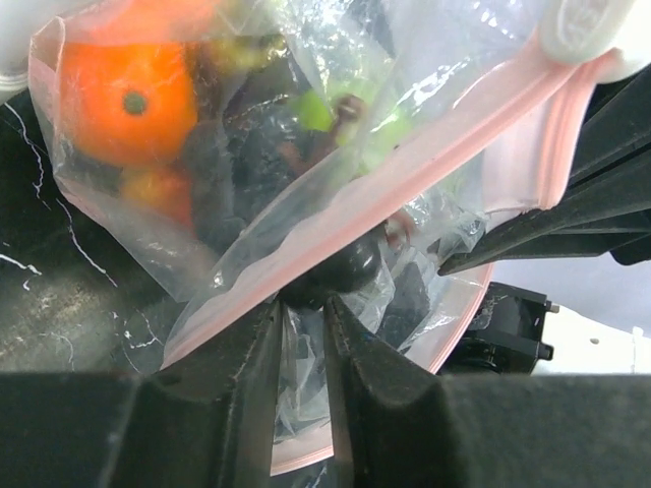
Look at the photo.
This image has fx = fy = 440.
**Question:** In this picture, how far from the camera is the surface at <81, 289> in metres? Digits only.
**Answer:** 0.219

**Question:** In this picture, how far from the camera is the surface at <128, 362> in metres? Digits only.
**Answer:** 0.236

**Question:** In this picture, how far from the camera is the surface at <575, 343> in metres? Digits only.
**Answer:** 0.351

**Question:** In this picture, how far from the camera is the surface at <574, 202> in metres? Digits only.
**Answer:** 0.143

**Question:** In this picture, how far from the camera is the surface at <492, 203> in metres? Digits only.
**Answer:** 0.137

